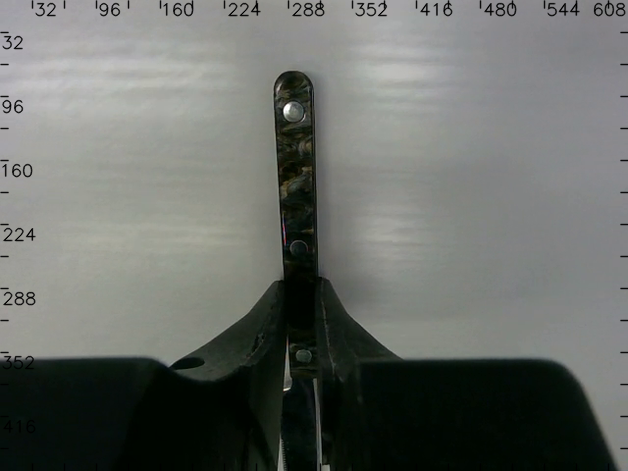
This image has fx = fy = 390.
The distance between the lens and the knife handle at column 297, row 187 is 13 centimetres.
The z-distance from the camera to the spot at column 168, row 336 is 16 centimetres.
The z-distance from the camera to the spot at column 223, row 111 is 13 centimetres.
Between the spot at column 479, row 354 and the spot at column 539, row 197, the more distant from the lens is the spot at column 479, row 354.
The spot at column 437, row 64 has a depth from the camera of 12 centimetres.
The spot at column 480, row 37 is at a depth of 12 centimetres.
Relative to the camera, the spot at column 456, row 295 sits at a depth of 16 centimetres.
